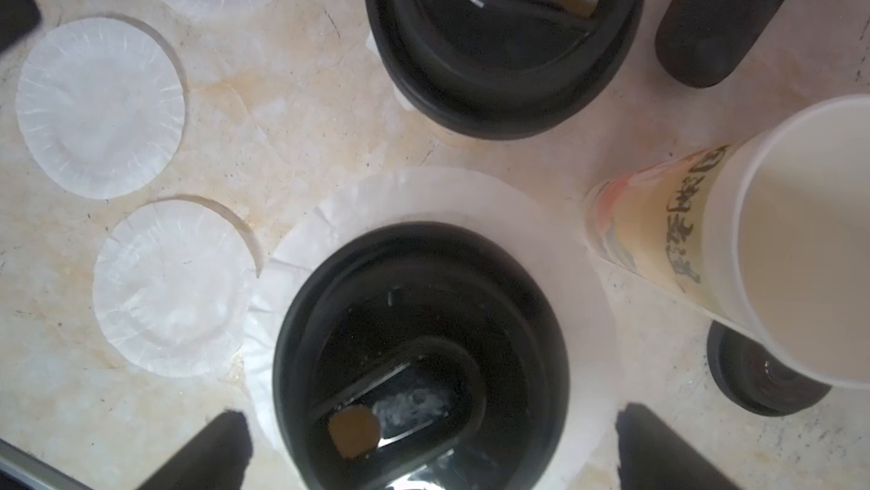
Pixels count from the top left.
(1) How distant is the black lid at <421, 374> from the gripper fingertips in cm? Reply in plain English.
Solution: Distance from the fingertips to the black lid at <421, 374>: 2.2 cm.
